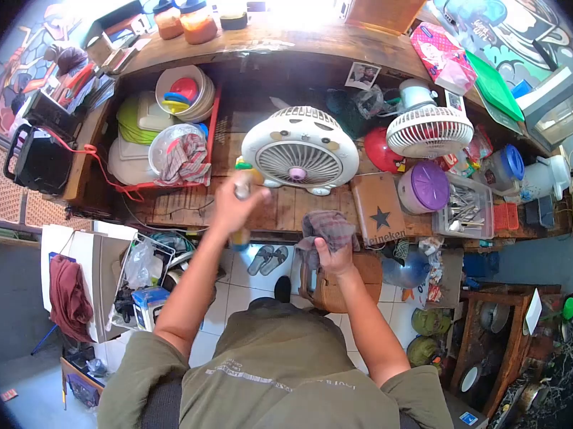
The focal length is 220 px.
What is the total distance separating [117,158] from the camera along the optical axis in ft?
1.52

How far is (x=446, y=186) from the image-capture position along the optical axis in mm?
503

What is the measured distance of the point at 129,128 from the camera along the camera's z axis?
46.7 cm

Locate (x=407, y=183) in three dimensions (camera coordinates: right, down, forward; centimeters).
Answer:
(33.4, -8.9, 54.1)

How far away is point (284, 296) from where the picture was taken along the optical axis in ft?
4.66

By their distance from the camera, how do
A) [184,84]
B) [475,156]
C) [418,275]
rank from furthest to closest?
[418,275] → [475,156] → [184,84]

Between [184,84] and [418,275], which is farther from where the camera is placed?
[418,275]

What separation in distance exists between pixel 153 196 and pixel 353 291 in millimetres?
615

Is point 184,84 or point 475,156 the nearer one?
point 184,84

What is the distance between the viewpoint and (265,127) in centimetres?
40.4

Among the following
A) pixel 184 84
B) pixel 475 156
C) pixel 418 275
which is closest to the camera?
pixel 184 84

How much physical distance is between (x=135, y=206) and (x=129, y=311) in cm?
38.9

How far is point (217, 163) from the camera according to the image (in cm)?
61.7

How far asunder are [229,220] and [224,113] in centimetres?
43.5

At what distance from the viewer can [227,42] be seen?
13.57 inches

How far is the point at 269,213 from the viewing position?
606mm

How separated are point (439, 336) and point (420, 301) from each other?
394 mm

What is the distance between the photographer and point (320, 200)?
615 millimetres

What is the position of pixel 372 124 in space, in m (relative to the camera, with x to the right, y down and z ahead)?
(0.270, -0.288, 0.621)

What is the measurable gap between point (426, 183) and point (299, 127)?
15.30 inches

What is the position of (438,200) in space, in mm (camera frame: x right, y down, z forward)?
(424, -44, 507)

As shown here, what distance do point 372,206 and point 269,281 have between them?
1055 millimetres
